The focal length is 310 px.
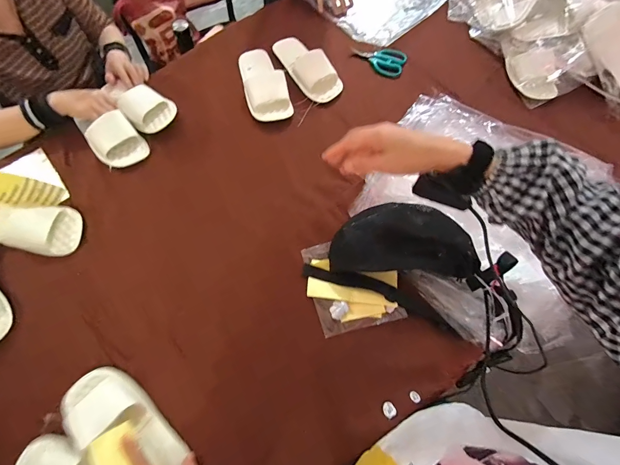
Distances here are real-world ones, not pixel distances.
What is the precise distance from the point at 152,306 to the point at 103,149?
1.216 feet

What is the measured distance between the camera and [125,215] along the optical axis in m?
0.664

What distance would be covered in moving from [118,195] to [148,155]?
0.377 ft

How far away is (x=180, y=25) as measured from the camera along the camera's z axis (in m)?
1.069

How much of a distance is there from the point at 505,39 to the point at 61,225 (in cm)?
115.1

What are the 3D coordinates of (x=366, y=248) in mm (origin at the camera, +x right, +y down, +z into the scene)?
(108, 32, 625)

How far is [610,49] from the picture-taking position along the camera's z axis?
2.628 ft

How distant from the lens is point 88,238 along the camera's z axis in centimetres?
62.4

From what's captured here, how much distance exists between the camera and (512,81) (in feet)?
2.730

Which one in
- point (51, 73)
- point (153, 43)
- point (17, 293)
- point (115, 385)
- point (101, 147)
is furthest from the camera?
point (153, 43)

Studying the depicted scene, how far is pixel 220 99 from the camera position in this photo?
76.4 centimetres

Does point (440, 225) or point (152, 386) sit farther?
point (440, 225)

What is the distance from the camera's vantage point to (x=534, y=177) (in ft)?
1.069

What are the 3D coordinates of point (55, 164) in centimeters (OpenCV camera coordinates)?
(-57.5, -15.2, 67.0)

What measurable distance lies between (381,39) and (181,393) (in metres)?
0.963

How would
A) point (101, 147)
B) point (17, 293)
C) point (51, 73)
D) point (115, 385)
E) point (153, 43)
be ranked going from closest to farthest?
point (115, 385) < point (17, 293) < point (101, 147) < point (51, 73) < point (153, 43)

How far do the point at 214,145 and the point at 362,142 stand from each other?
0.466 metres

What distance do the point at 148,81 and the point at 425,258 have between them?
776 millimetres

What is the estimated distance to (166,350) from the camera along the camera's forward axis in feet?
1.810

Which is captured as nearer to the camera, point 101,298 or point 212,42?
point 101,298

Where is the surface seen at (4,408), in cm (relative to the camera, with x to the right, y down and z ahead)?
(-51.9, 29.9, 49.6)

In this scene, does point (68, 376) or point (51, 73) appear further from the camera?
point (51, 73)

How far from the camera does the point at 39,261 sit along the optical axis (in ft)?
1.917
